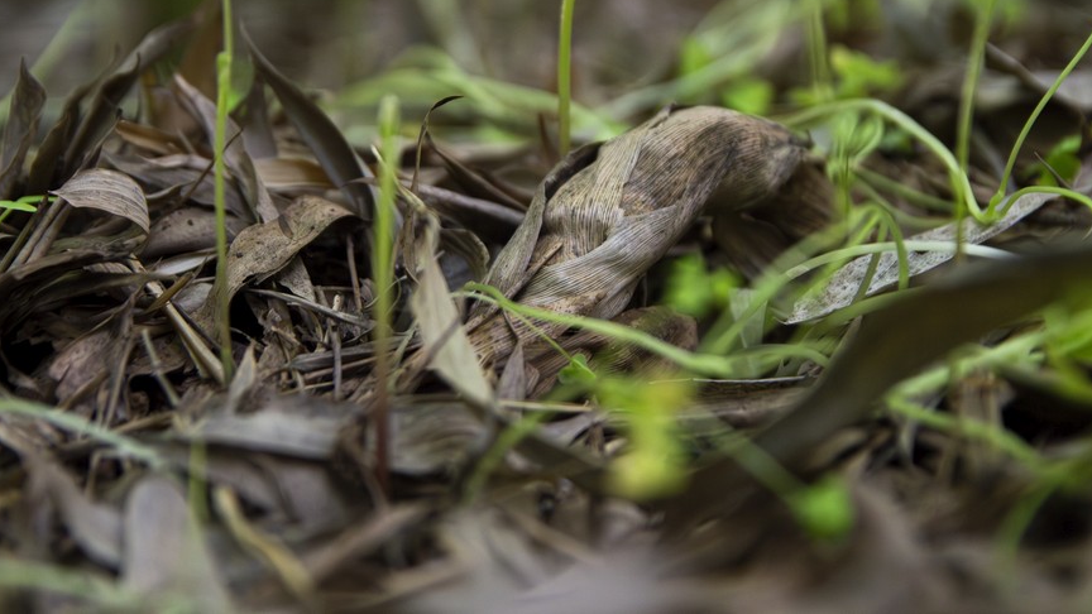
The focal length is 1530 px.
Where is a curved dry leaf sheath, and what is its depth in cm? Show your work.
Location: (627, 216)
Opposite edges: (469, 330), (767, 120)
Size in pixels = sqrt((767 - 469)^2 + (330 - 120)^2) = 365 px
Real size ≈ 7.4 cm
Depth = focal length * real size / size in pixels = 1530 * 7.4 / 365 = 31.0 cm
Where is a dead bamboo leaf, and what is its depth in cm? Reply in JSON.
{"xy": [906, 353], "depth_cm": 24.4}
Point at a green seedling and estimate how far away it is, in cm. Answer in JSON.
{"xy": [983, 22], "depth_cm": 32.3}
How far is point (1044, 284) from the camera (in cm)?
23.7
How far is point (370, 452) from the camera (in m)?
0.263
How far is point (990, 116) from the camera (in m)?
0.379
